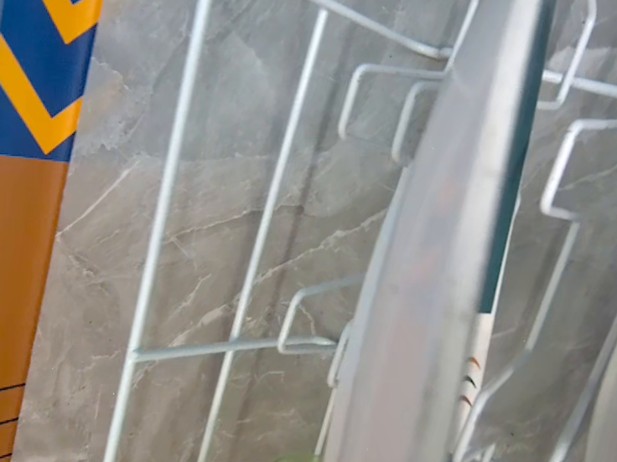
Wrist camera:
- distance camera the point at 249,160
(Unit: centimeters) Roughly is fine.
= 34
- between the point at 163,281 and the point at 65,275 which is further from camera
= point at 65,275
- Tell me the distance from the camera to the point at 344,233. (Unit: centimeters) Roughly is fine.
= 30
- Calculate the distance from the point at 163,281 to the point at 199,283. (Unit: centimeters) Roughly is fine.
= 3
- The point at 455,394 or the point at 199,283: which one is nearer the camera?
= point at 455,394
- Roughly how far is the point at 249,160 from the point at 455,394 in the actual scene (centimeters)? Roughly is fine.
= 28
